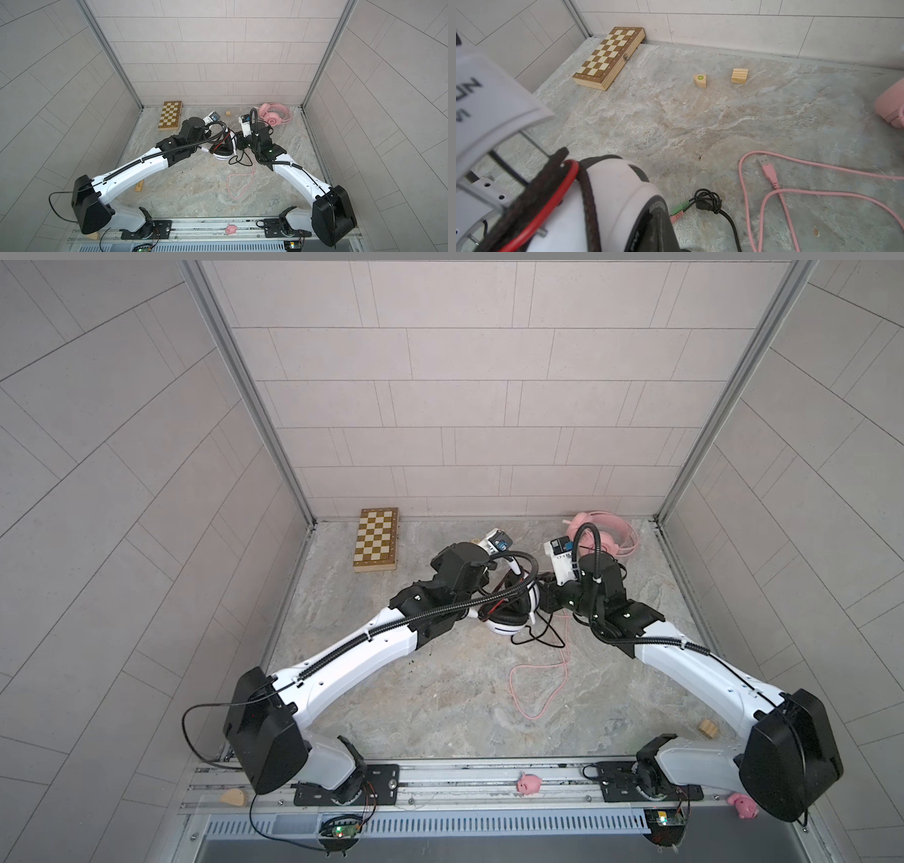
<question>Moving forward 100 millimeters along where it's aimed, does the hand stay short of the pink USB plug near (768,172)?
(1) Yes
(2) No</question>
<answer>(1)</answer>
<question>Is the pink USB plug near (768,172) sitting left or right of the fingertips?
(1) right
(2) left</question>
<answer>(1)</answer>
